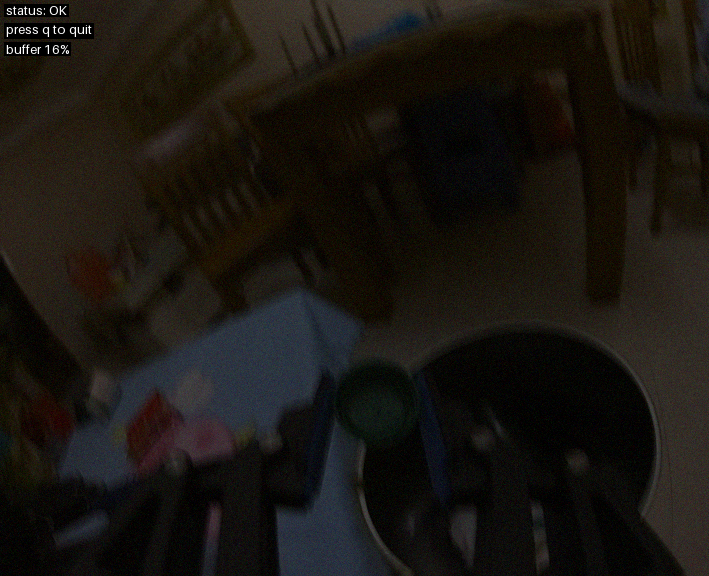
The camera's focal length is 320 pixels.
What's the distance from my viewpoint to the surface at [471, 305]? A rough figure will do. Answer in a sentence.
The distance from the camera to the surface at [471, 305] is 969 mm.

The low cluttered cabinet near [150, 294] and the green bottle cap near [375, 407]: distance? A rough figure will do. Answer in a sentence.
The segment joining the low cluttered cabinet near [150, 294] and the green bottle cap near [375, 407] has a length of 1588 mm.

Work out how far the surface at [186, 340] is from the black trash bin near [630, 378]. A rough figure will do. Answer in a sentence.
The distance from the surface at [186, 340] to the black trash bin near [630, 378] is 1660 mm.

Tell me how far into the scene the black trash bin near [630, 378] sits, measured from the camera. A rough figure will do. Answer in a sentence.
The camera sees the black trash bin near [630, 378] at a depth of 182 mm.

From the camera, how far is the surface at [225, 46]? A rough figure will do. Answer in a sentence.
As far as I can tell, the surface at [225, 46] is 1928 mm from the camera.

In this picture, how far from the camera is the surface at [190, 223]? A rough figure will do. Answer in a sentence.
The surface at [190, 223] lies at roughly 1165 mm from the camera.

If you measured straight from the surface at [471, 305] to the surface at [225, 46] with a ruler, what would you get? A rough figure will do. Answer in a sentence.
The estimated distance from the surface at [225, 46] to the surface at [471, 305] is 2694 mm.

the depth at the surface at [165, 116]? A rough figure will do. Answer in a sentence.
From the lens, the surface at [165, 116] is about 2531 mm away.

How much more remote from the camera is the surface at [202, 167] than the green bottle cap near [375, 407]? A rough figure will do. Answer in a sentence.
Relative to the camera, the surface at [202, 167] is deeper than the green bottle cap near [375, 407] by 1008 mm.

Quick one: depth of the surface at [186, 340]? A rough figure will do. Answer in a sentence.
The image puts the surface at [186, 340] at a depth of 1439 mm.

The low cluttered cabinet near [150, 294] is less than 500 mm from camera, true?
No.

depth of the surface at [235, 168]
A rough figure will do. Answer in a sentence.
The distance between the camera and the surface at [235, 168] comes out to 1209 mm.

